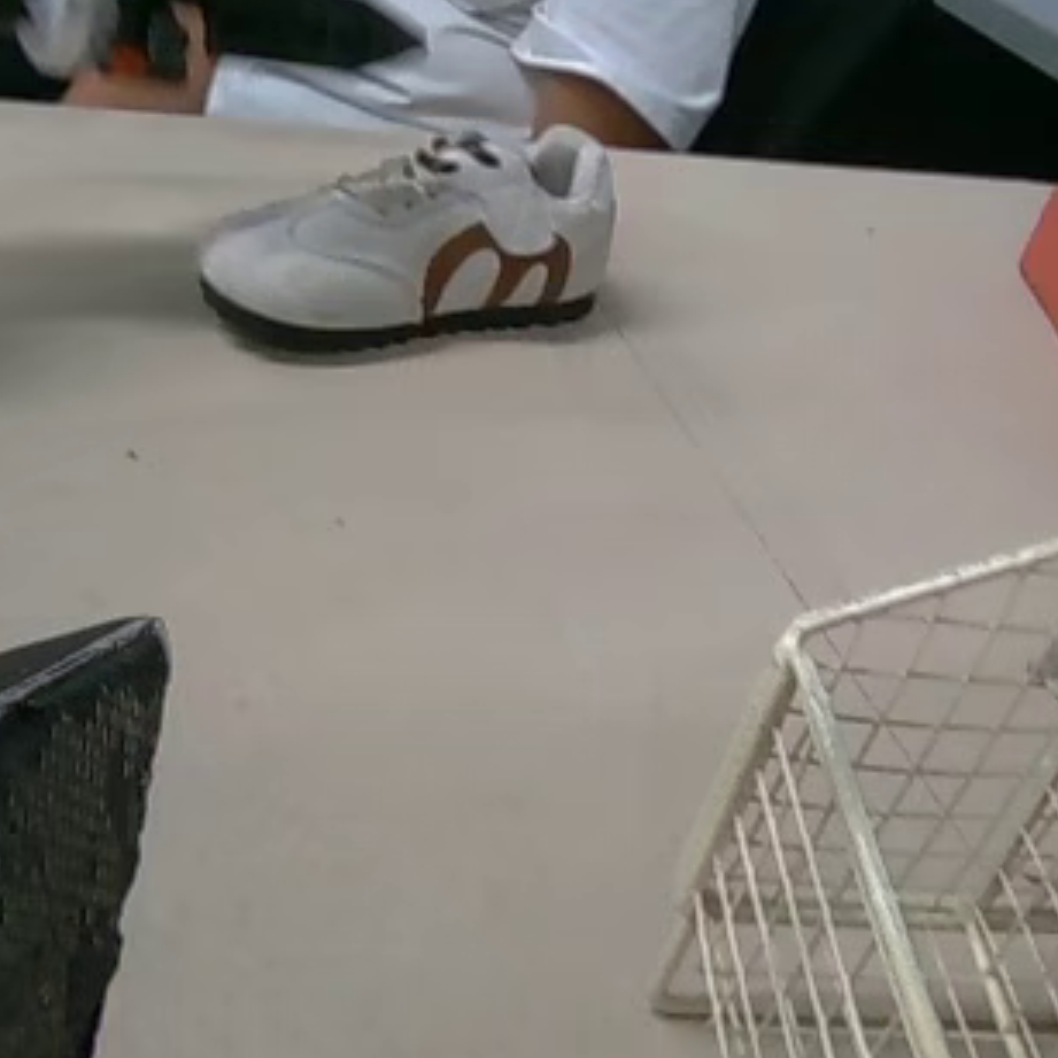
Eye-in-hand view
Question: Give me the width of the shoe, please.
Answer: approx. 6.0 cm

Question: The shoe — depth?
Answer: approx. 46.1 cm

Question: Please tell me how long the shoe is.
Answer: approx. 14.7 cm

